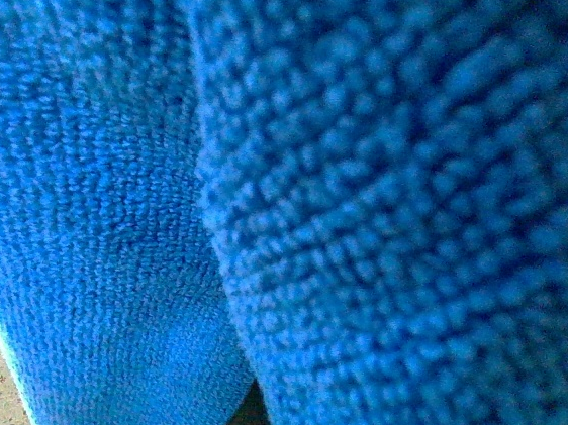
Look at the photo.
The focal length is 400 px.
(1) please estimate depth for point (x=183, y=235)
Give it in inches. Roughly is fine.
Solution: 3 inches
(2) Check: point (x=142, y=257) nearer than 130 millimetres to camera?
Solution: yes
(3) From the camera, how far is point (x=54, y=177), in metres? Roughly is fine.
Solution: 0.07 metres
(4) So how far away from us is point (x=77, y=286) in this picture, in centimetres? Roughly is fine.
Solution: 8 centimetres
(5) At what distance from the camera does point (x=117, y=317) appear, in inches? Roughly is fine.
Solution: 3 inches
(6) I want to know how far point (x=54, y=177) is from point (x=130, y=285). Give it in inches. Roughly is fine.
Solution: 1 inch
